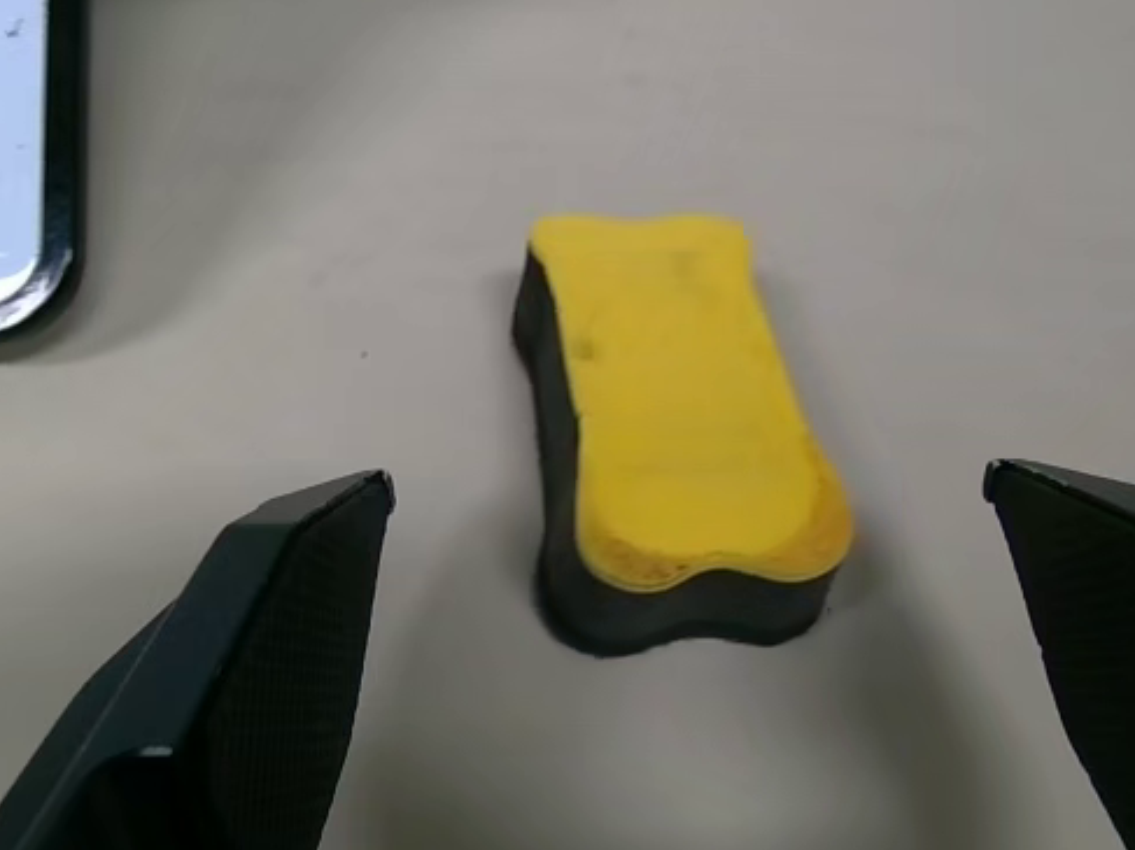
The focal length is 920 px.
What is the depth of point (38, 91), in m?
0.134
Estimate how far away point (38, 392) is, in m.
0.133
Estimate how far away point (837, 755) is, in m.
0.110
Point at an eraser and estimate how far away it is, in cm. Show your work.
Location: (674, 411)
Edge pixels: (539, 442), (806, 419)
Size in the image = sqrt((806 - 539)**2 + (442 - 419)**2) = 268 px
True size ~ 3.6 cm
Distance from the camera = focal length * true size / size in the image = 920 * 3.6 / 268 = 12.4 cm
